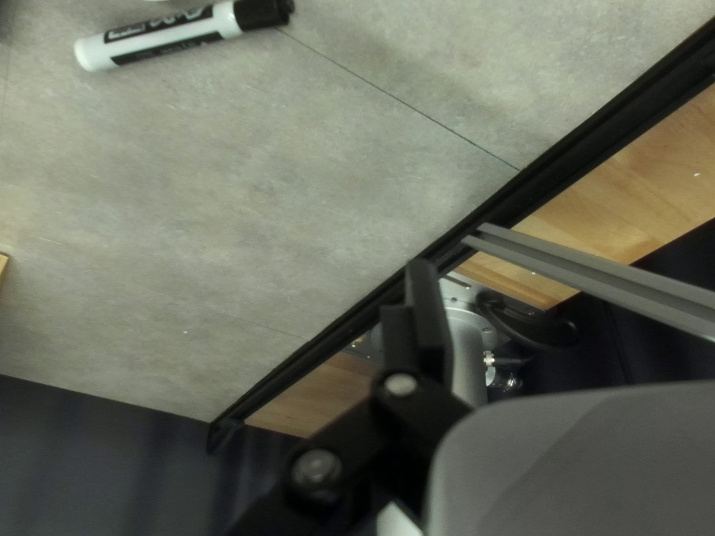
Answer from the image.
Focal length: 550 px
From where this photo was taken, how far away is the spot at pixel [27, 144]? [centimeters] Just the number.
38.5
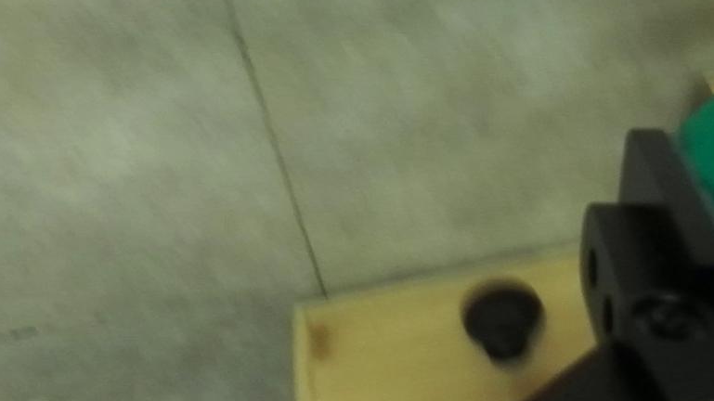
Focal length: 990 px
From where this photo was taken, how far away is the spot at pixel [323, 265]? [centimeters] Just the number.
41.5
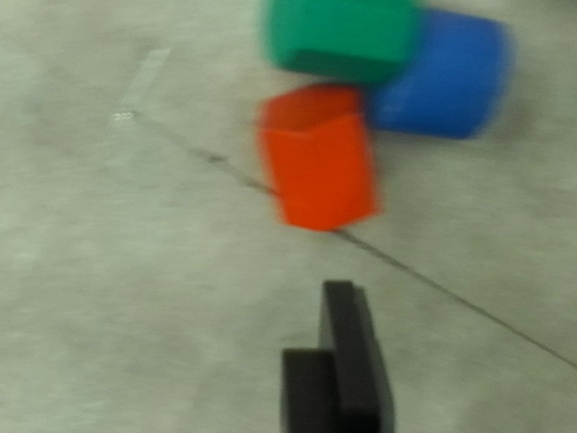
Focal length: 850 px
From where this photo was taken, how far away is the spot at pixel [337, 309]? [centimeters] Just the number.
13.5
